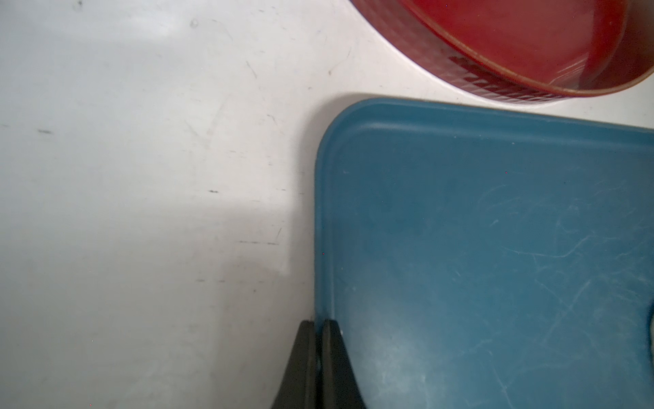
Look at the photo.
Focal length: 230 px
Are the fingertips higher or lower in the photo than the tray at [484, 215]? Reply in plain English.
The fingertips are lower in the photo.

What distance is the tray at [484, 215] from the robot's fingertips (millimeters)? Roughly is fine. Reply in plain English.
The tray is 96 mm away.

